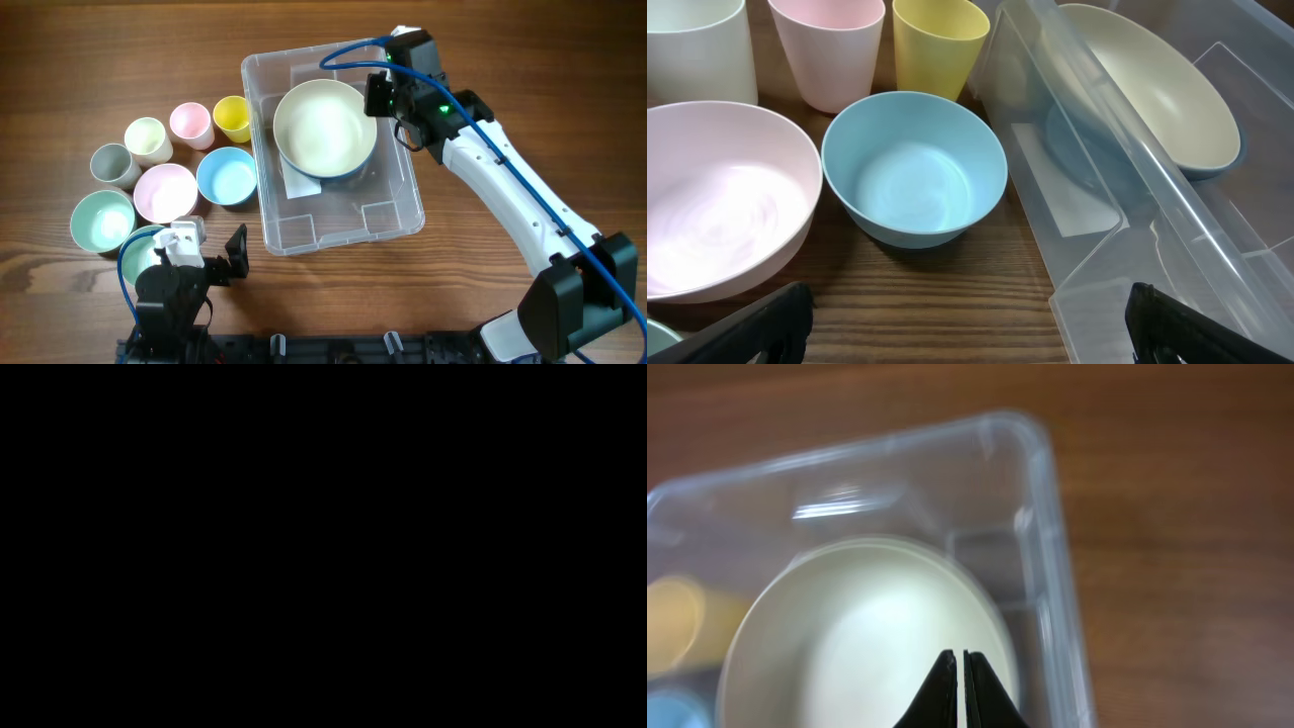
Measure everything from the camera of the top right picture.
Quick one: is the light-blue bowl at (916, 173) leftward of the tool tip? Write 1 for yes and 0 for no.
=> 1
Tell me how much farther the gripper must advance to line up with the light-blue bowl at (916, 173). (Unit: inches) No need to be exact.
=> The light-blue bowl at (916, 173): 6 inches.
